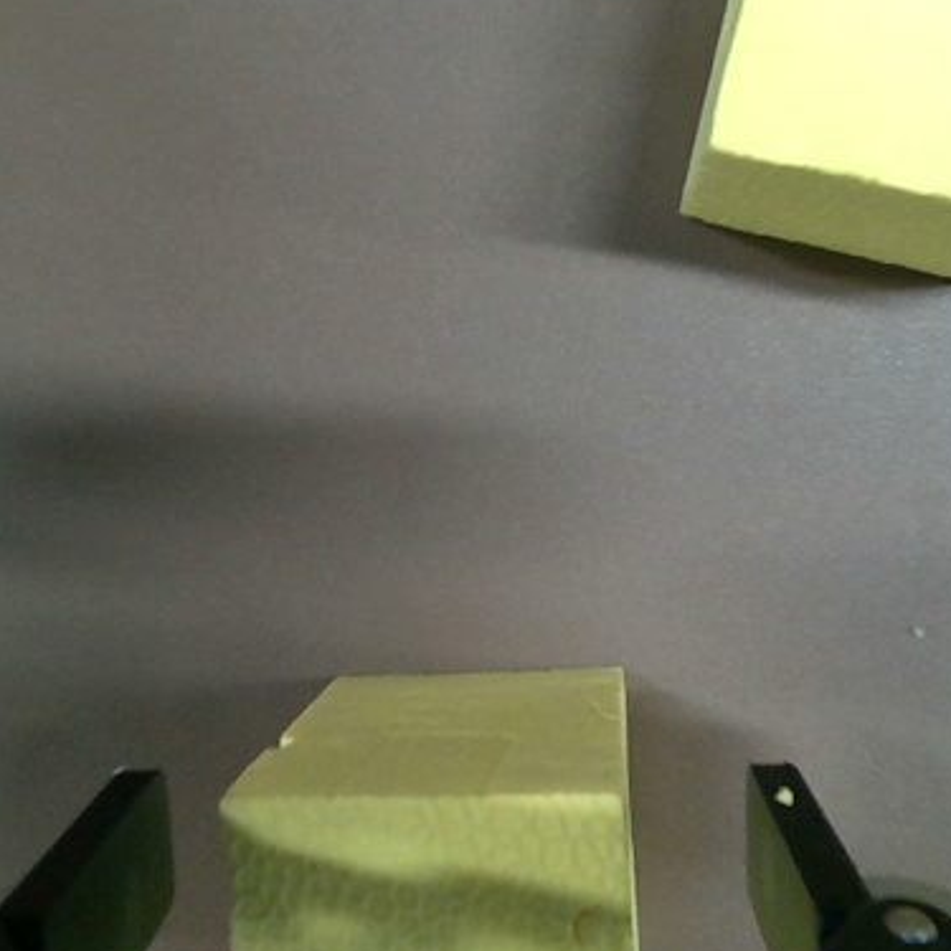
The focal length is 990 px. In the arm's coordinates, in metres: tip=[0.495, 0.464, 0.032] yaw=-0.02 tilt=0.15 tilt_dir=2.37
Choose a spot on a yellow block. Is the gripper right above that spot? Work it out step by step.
Yellow block: pixel (432, 838)
Where the gripper would land: (461, 779)
Offset right in the image: about 0.000 m
Offset up in the image: about 0.002 m
Image right, in the arm's axes = (cos(yaw), sin(yaw)) = (cos(-0.02), sin(-0.02)) = (1.000, -0.020)
Image up, in the arm's axes = (-sin(yaw), cos(yaw)) = (0.020, 1.000)
Move = offset right * image right + offset up * image up = 0.000 * (1.000, -0.020) + 0.002 * (0.020, 1.000) = (0.000, 0.002) m
New position = tip + move = (0.495, 0.464) + (0.000, 0.002) = (0.495, 0.466) m
Distance to move = sqrt(0.000^2 + 0.002^2) = 0.002 m
Lined up (within 0.02 m)? 0.002 < 0.02, so yes
